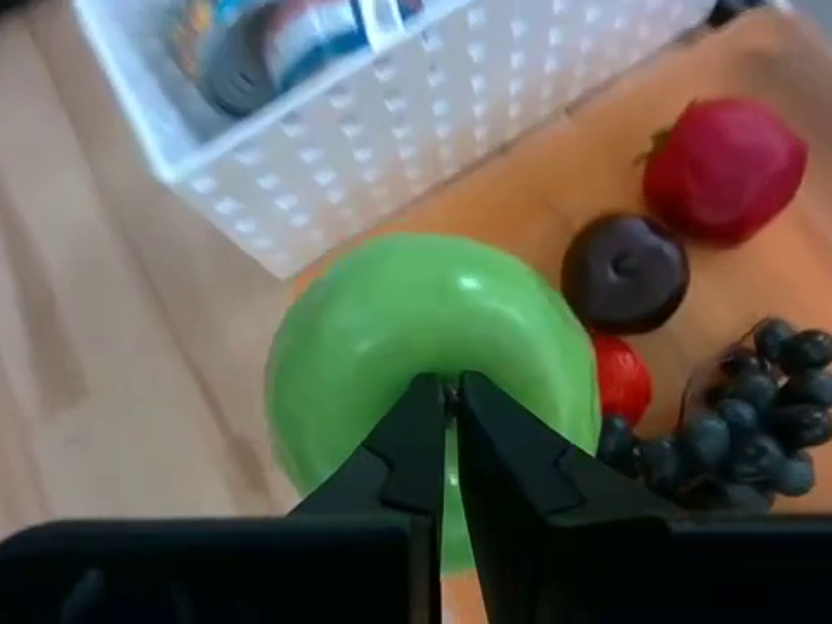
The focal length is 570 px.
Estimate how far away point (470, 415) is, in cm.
8.9
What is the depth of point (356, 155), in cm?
24.5
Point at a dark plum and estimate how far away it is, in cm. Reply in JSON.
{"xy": [624, 273], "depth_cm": 24.0}
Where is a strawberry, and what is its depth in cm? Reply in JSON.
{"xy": [727, 162], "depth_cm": 23.8}
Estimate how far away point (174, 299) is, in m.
0.32
